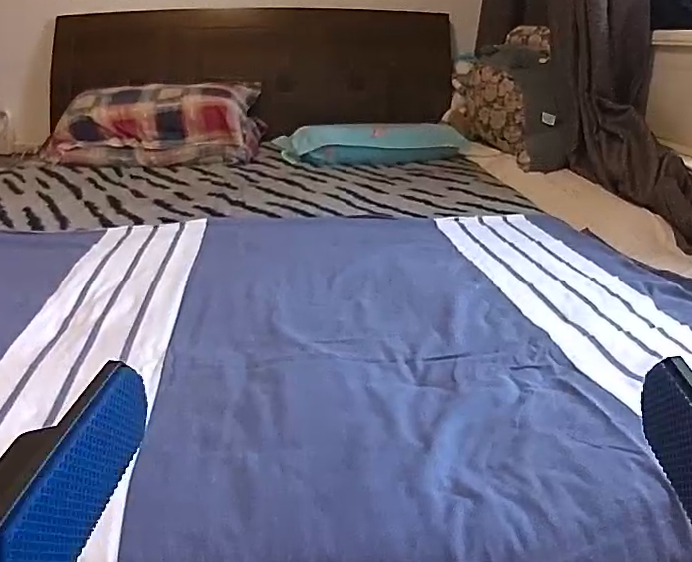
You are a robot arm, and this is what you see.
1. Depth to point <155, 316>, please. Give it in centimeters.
75.4 centimeters
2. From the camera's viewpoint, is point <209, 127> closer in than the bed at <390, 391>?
no
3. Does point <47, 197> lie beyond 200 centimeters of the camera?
no
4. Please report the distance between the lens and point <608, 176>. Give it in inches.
56.5 inches
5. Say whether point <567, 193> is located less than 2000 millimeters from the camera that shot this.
yes
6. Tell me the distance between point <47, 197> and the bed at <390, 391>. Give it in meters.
1.174 meters
